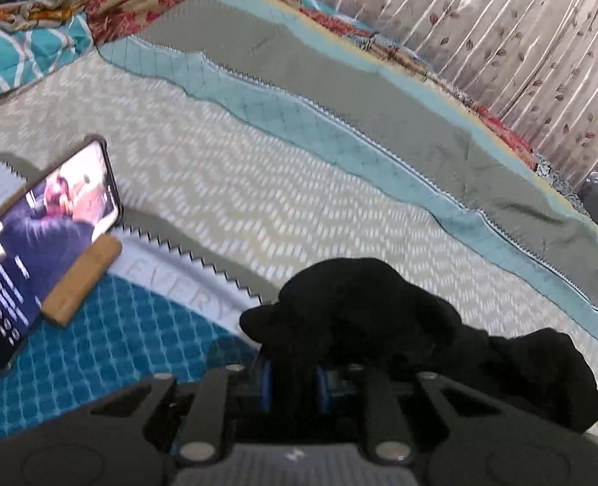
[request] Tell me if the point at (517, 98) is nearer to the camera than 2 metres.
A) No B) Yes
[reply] B
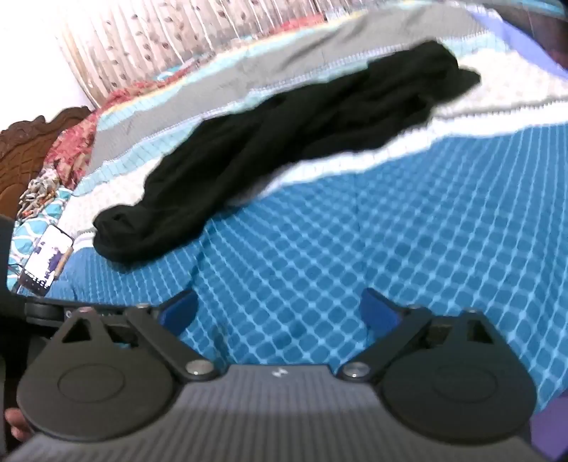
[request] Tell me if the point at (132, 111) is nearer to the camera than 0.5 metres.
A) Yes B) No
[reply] B
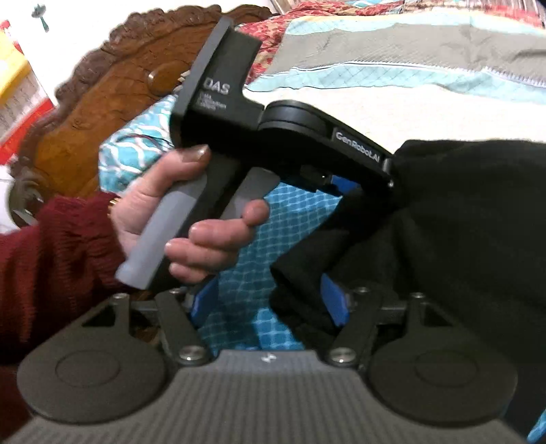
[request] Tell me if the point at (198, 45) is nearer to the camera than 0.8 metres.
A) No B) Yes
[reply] A
